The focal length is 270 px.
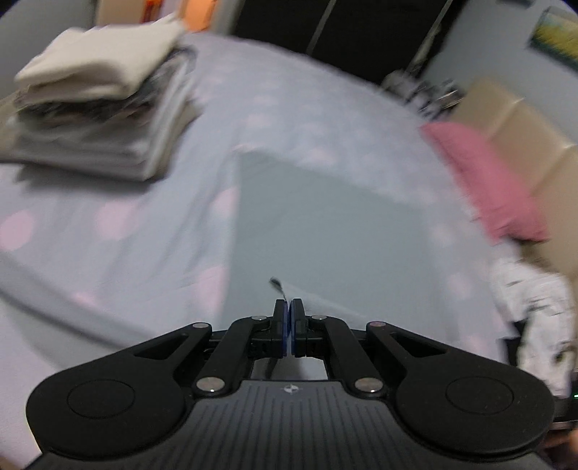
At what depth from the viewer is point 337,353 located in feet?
0.248

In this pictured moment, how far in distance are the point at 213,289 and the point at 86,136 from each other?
27.2 centimetres

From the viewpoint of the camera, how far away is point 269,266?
34.8cm

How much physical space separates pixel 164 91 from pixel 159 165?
121 mm

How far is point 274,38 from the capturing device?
1.700 metres

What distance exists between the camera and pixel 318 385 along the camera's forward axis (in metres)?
0.060

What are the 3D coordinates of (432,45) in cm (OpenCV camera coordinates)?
(124.7, -175.8, 162.9)

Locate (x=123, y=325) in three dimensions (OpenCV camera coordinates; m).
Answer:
(-0.178, 0.085, 0.234)

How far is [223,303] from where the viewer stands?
0.295 metres

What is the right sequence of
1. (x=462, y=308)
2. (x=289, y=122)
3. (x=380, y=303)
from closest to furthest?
1. (x=380, y=303)
2. (x=462, y=308)
3. (x=289, y=122)

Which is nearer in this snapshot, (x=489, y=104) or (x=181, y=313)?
(x=181, y=313)

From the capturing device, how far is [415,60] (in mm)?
1711

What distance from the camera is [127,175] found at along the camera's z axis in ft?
1.064

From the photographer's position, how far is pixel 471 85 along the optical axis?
1.253m

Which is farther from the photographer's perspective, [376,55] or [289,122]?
[376,55]

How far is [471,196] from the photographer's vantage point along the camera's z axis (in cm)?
83.3

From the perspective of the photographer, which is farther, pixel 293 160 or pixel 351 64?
pixel 351 64

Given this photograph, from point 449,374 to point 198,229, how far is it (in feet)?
1.093

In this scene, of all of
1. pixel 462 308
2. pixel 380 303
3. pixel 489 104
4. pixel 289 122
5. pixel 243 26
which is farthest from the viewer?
pixel 243 26

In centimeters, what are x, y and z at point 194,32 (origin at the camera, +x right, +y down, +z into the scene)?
(-50.2, -109.3, 98.8)

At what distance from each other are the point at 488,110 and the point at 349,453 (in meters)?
1.804

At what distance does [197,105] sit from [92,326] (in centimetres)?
47.2

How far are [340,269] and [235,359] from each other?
33.1 centimetres
